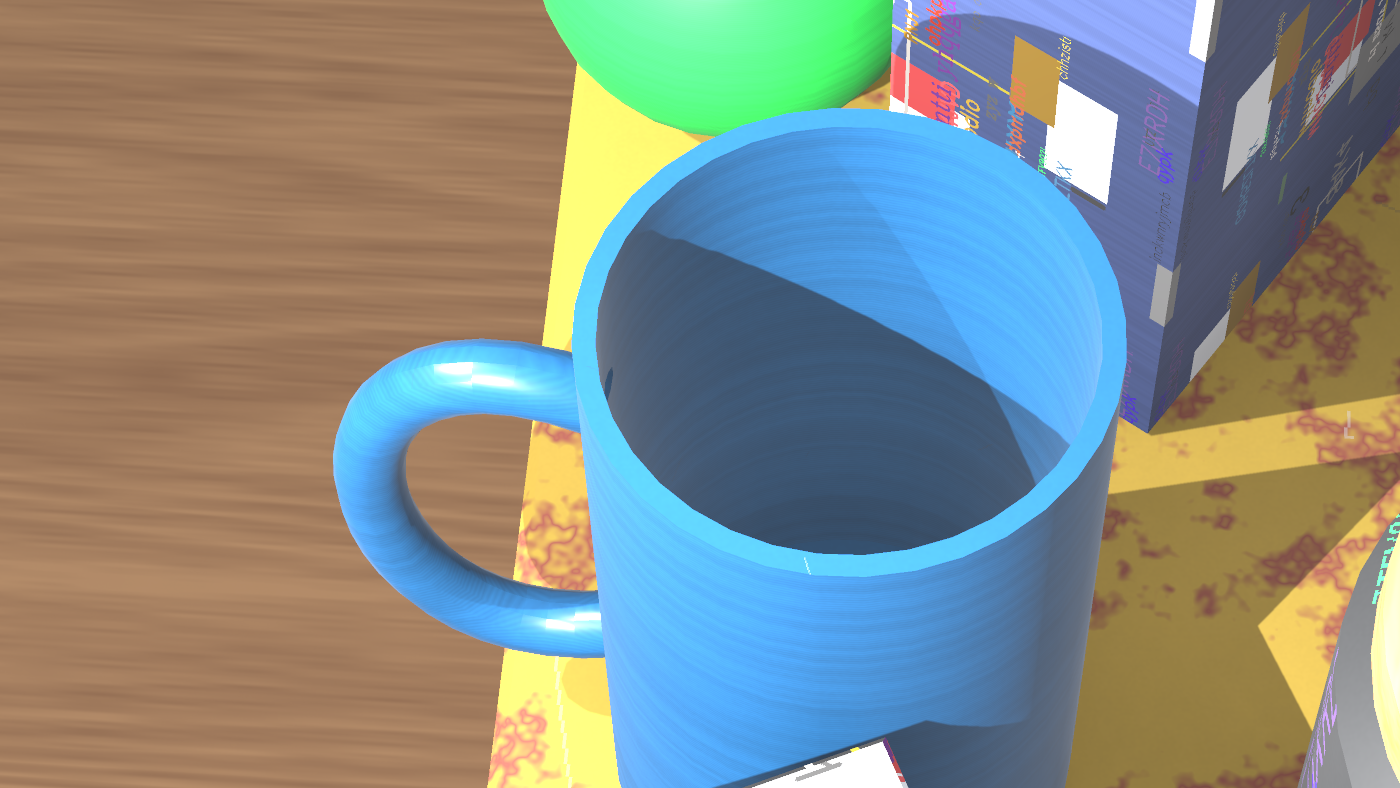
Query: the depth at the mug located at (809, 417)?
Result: About 53 centimeters
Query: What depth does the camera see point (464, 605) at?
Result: About 52 centimeters
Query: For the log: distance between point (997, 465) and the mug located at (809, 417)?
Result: About 3 centimeters
